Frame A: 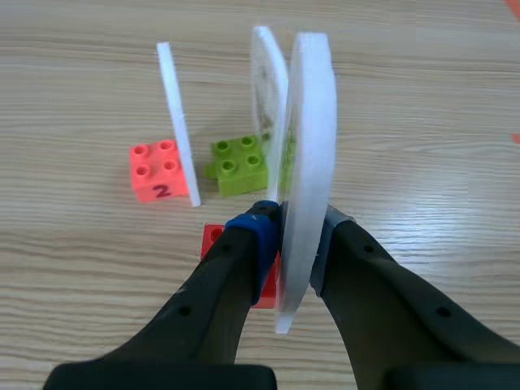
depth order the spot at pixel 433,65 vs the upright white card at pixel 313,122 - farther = spot at pixel 433,65
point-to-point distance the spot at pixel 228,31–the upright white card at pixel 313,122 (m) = 0.25
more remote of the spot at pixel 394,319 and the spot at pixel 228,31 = spot at pixel 228,31
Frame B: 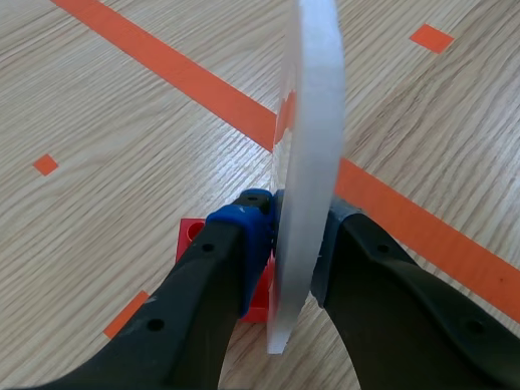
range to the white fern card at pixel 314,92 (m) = 0.08
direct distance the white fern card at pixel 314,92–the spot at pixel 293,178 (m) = 0.02
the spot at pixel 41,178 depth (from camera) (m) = 0.17
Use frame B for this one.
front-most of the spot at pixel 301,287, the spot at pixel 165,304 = spot at pixel 165,304
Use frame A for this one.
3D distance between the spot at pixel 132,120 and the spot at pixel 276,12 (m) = 0.19
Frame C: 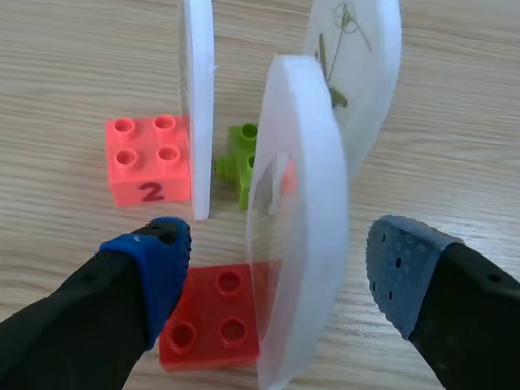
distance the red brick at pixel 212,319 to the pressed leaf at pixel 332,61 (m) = 0.09
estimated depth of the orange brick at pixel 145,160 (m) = 0.15
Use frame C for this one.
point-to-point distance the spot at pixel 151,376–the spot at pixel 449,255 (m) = 0.10
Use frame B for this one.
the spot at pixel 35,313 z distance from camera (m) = 0.14
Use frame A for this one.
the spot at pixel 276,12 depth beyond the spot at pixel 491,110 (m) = 0.05
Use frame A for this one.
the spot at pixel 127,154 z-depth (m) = 0.22
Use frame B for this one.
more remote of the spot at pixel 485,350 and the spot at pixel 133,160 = spot at pixel 133,160
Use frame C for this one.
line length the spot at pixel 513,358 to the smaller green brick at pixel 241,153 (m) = 0.11
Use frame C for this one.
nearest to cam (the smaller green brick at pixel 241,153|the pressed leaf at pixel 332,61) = pressed leaf
